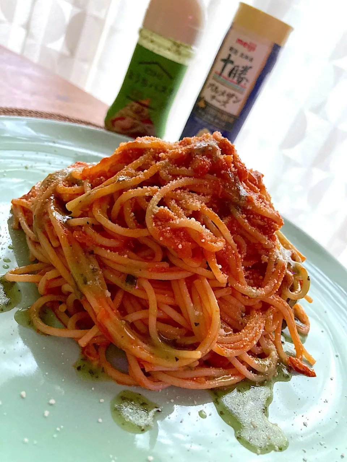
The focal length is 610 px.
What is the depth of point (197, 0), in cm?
40.1
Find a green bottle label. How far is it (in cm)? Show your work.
Location: (148, 86)
Edges: (127, 135), (170, 40)
Span in the image = √((170 − 127)² + (135 − 40)²) = 104 px
Physical span ≈ 7.2 cm
Distance = focal length × physical span ÷ span in the image = 610 × 7.2 ÷ 104 = 42.2 cm
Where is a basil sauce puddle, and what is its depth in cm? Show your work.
Location: (252, 413)
Edges: (240, 382), (267, 452)
Span in the image = √((267 − 240)² + (452 − 382)²) = 75 px
Physical span ≈ 3.3 cm
Distance = focal length × physical span ÷ span in the image = 610 × 3.3 ÷ 75 = 26.8 cm
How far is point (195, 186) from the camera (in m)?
0.291
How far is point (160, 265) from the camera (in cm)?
27.9
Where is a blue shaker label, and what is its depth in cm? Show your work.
Location: (231, 83)
Edges: (191, 135), (258, 37)
Span in the image = √((258 − 191)² + (135 − 37)²) = 119 px
Physical span ≈ 8.2 cm
Distance = focal length × physical span ÷ span in the image = 610 × 8.2 ÷ 119 = 42.0 cm
